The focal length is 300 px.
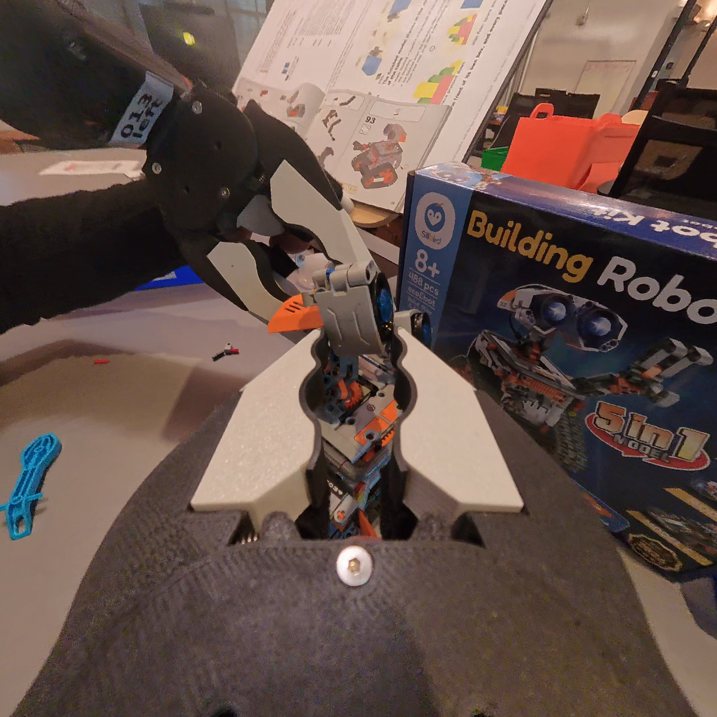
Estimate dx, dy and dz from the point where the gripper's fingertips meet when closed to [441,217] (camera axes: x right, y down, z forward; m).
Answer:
(0.069, -0.103, 0.099)

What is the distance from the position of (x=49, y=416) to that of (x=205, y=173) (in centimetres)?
33.2

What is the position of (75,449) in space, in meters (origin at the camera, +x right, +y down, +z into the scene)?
(-0.277, 0.090, 0.295)

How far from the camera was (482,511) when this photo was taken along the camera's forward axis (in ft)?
0.204

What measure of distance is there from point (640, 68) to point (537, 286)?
7.122m

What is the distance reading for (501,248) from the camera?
222mm

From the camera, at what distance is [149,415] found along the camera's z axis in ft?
1.077

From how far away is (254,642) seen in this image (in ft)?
0.136

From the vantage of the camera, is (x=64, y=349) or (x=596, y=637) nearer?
(x=596, y=637)

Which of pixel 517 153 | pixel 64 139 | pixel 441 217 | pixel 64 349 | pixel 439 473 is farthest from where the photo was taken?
pixel 517 153

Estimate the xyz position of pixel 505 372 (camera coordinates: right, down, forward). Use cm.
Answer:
(13.0, 1.2, 26.7)

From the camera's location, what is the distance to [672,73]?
4.433 meters

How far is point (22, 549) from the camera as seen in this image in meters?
0.233

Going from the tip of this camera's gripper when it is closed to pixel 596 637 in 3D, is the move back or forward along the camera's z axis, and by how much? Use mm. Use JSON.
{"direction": "back", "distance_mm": 110}

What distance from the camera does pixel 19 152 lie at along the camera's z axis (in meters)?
1.337

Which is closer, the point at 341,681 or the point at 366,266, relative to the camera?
the point at 341,681

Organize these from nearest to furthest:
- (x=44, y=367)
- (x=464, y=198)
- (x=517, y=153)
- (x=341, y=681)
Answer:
(x=341, y=681) → (x=464, y=198) → (x=44, y=367) → (x=517, y=153)

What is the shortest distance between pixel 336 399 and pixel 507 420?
0.120 metres

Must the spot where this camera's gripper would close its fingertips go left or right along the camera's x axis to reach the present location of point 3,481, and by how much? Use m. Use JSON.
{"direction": "left", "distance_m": 0.318}

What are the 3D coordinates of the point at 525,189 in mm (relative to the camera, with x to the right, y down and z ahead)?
(121, -122, 216)

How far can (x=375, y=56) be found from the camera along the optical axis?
37.9cm

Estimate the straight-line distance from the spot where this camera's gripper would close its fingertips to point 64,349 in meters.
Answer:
0.458

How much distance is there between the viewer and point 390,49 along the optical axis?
37.2 cm

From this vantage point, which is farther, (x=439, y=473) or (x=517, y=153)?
(x=517, y=153)

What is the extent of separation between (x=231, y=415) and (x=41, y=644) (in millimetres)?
266

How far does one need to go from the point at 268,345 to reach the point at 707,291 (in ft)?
1.331

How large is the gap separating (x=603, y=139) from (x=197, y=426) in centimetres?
170.5
